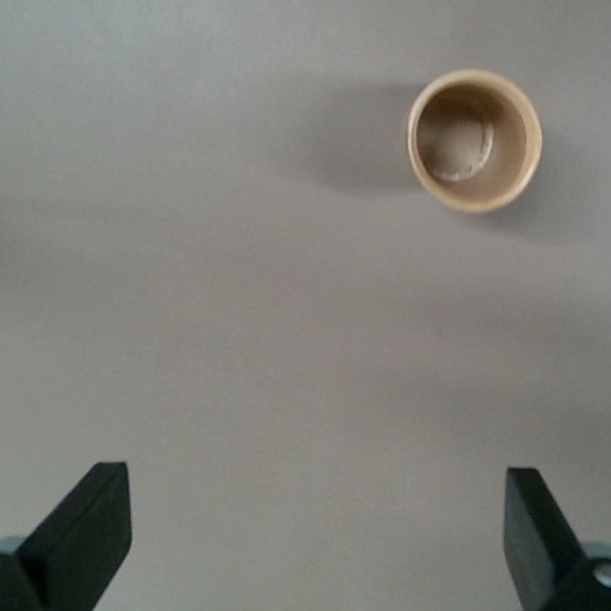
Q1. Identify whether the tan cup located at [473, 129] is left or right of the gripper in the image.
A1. Right for the tan cup located at [473, 129].

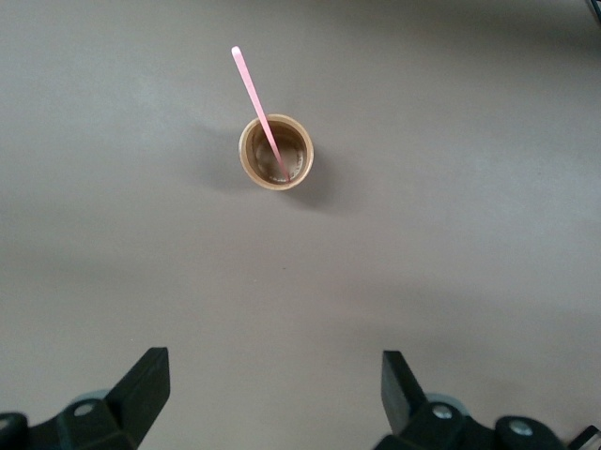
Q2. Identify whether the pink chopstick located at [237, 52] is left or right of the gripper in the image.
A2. Left for the pink chopstick located at [237, 52].

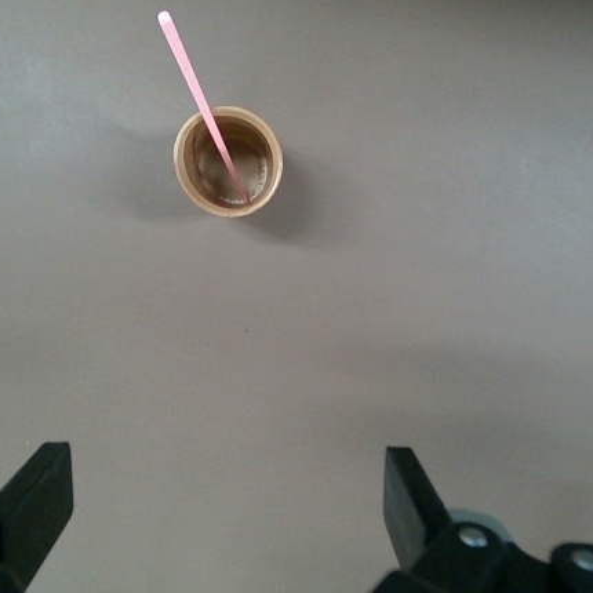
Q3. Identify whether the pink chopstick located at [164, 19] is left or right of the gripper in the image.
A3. Left for the pink chopstick located at [164, 19].

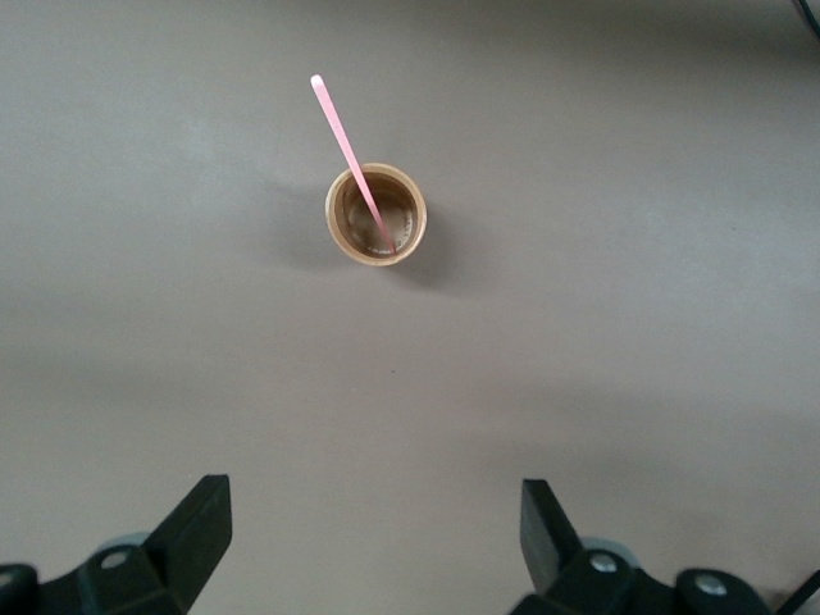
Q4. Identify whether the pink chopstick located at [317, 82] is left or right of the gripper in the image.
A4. Left for the pink chopstick located at [317, 82].

